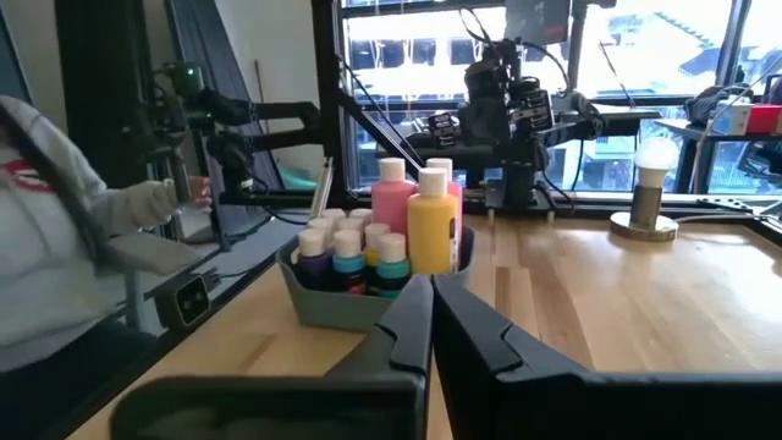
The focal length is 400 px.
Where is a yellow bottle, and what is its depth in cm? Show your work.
Pixel: (433, 203)
Edge pixels: (408, 221), (455, 220)
Size in the image = sqrt((455 - 408)^2 + (221 - 220)^2) = 47 px
Real size ≈ 4.4 cm
Depth = focal length * real size / size in the image = 400 * 4.4 / 47 = 37.4 cm
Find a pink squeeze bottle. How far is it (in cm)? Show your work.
Pixel: (392, 190)
Edge pixels: (386, 223), (400, 159)
Size in the image = sqrt((400 - 386)^2 + (223 - 159)^2) = 66 px
Real size ≈ 7.1 cm
Depth = focal length * real size / size in the image = 400 * 7.1 / 66 = 43.0 cm
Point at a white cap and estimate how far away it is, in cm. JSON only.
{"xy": [392, 240], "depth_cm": 39.0}
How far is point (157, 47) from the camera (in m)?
2.120
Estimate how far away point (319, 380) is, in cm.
3.5
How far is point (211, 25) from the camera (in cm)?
262.5
